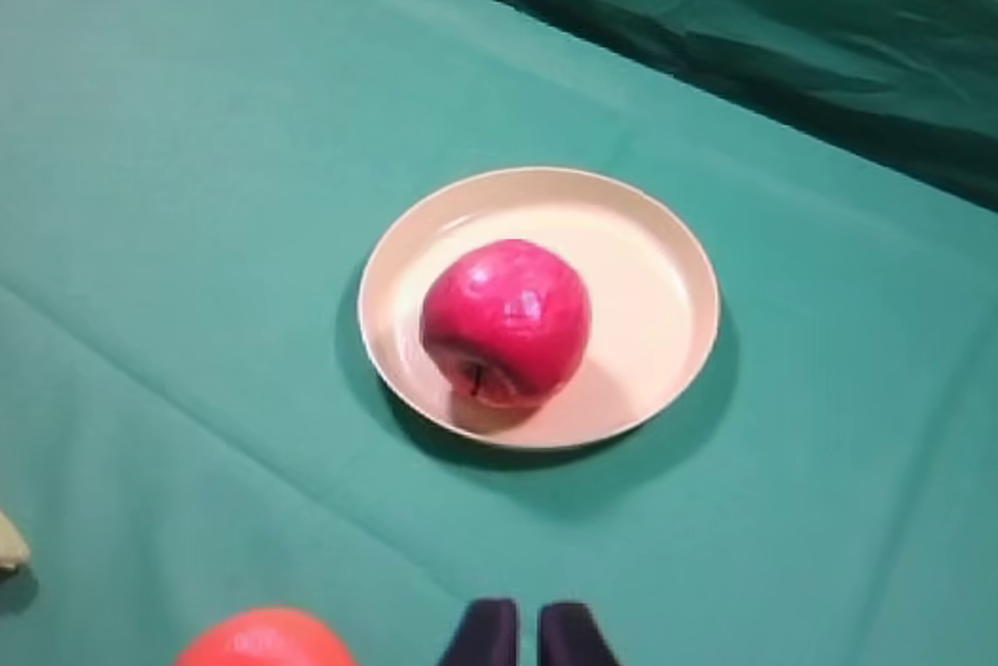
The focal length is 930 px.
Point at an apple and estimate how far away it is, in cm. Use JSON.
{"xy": [507, 312], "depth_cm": 40.6}
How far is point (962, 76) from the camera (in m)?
0.54
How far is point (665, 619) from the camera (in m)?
0.43
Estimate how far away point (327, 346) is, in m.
0.50
